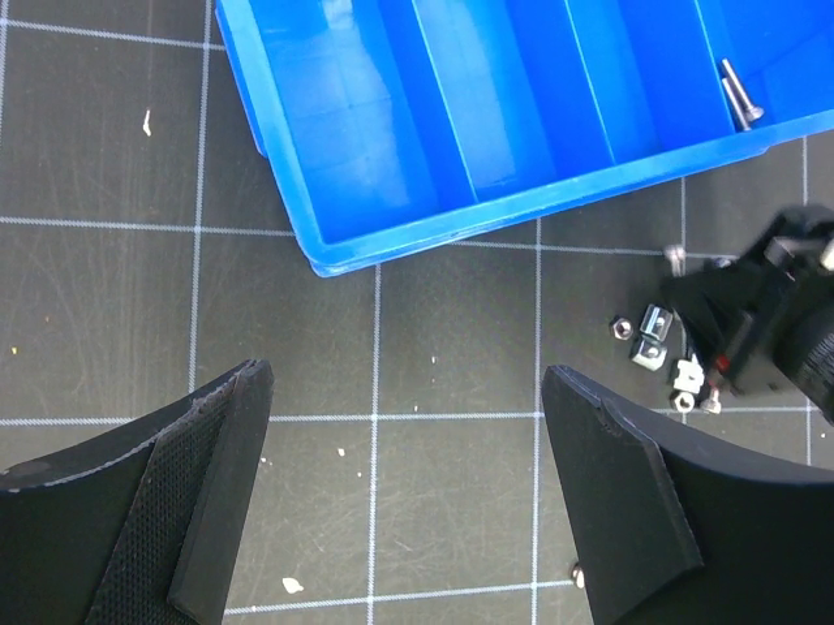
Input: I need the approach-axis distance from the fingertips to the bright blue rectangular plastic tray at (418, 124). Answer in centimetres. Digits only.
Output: 20.5
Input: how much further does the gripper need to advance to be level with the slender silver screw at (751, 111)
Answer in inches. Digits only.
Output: 9.9
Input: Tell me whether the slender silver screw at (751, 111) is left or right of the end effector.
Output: right
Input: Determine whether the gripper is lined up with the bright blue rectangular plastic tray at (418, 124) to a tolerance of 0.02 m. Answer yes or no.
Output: no
